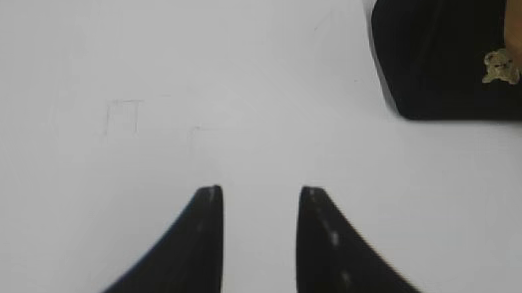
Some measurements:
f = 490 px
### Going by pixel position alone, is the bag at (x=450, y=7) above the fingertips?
Yes

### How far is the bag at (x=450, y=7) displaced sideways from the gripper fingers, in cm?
Right by 15.6 centimetres

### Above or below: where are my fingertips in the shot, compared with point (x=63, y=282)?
Above

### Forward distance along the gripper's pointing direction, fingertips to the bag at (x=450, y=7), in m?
0.296 metres

